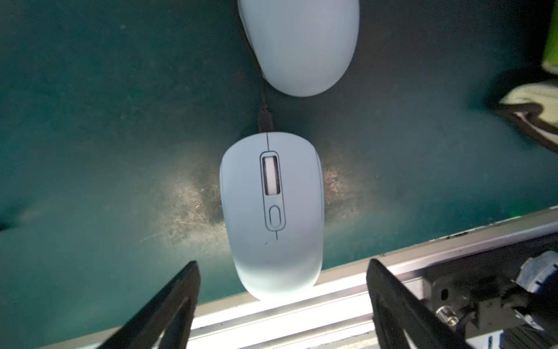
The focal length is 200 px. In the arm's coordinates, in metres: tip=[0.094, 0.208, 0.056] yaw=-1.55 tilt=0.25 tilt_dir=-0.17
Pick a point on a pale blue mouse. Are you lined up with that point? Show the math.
Pale blue mouse: at (271, 212)
Where the gripper would land: (287, 265)
Error right in the picture ≈ -0.008 m
Error up in the picture ≈ 0.026 m
Picture right, in the arm's axes = (cos(yaw), sin(yaw)) = (cos(-1.55), sin(-1.55)) = (0.021, -1.000)
Picture up, in the arm's axes = (-sin(yaw), cos(yaw)) = (1.000, 0.021)
Move = error right × picture right + error up × picture up = -0.008 × (0.021, -1.000) + 0.026 × (1.000, 0.021) = (0.026, 0.009) m
New position = tip + move = (0.094, 0.208) + (0.026, 0.009) = (0.120, 0.217) m
Distance to move = √(0.026² + 0.009²) = 0.028 m
Lined up (within 0.02 m)? 0.028 ≥ 0.02, so no
